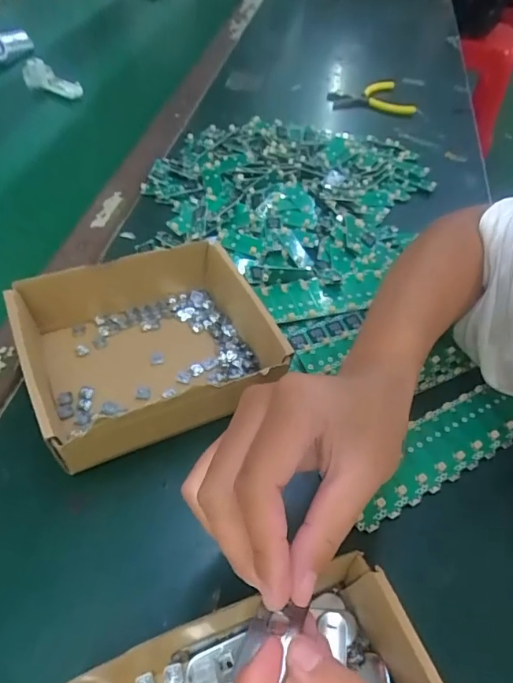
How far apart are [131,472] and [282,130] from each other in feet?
1.566

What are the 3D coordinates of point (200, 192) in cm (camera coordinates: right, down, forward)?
(-6.0, -16.1, 52.2)

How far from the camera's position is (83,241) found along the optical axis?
46.7 cm

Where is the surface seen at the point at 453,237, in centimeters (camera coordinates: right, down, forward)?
(15.9, -8.4, 38.2)

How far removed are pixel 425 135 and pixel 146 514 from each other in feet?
2.031

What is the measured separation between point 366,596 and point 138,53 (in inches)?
46.94

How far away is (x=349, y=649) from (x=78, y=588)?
0.159 metres

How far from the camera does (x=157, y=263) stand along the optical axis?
0.398 metres

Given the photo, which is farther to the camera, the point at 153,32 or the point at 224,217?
the point at 153,32

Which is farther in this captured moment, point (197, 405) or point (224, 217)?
point (224, 217)

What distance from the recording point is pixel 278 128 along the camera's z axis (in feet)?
2.000

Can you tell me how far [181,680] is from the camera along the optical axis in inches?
9.56

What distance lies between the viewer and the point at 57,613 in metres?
0.266

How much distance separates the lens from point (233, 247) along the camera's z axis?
469 millimetres

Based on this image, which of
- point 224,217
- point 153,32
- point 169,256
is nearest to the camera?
point 169,256

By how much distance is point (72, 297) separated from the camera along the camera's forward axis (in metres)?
0.379

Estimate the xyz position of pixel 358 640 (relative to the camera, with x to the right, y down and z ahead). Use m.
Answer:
(0.057, 0.168, 0.257)

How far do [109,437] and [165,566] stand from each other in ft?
0.290

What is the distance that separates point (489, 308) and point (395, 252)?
6.65 inches

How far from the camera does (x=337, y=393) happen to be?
196mm

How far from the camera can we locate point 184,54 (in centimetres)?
108.7

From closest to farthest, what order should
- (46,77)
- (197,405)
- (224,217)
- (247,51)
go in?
(197,405) → (224,217) → (46,77) → (247,51)
